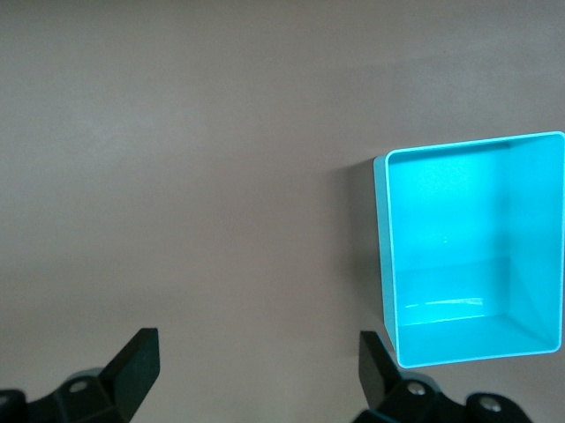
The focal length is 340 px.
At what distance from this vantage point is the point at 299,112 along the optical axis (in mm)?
536

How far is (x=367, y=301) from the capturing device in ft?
1.948

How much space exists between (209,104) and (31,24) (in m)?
0.289

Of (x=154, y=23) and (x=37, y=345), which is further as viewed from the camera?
(x=37, y=345)

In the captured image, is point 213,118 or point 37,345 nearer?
point 213,118

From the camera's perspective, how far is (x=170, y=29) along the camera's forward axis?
51.3 centimetres

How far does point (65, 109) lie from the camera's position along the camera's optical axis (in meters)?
0.533

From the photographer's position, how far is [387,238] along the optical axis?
510 mm

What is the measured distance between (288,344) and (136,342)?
0.512 m

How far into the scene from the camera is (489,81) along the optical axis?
1.735 ft

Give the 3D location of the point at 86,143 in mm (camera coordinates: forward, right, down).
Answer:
(542, -317, -112)

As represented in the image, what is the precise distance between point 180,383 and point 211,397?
0.063 m

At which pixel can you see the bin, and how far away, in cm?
(381, 247), 55.7 cm

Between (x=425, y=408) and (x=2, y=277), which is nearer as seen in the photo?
(x=425, y=408)

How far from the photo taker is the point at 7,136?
1.770 feet

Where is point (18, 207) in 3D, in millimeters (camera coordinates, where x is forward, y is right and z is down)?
(560, -441, -9)

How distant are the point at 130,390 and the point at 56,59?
0.579 meters

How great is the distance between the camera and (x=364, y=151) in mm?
547
